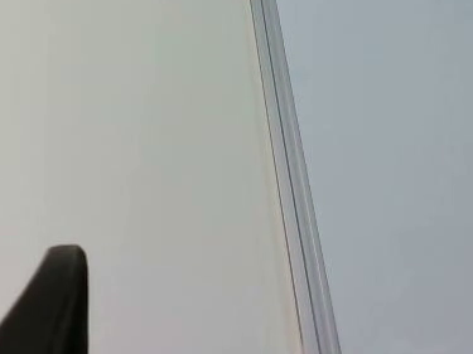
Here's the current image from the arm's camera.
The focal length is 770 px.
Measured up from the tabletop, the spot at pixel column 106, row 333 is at 0.0 centimeters.
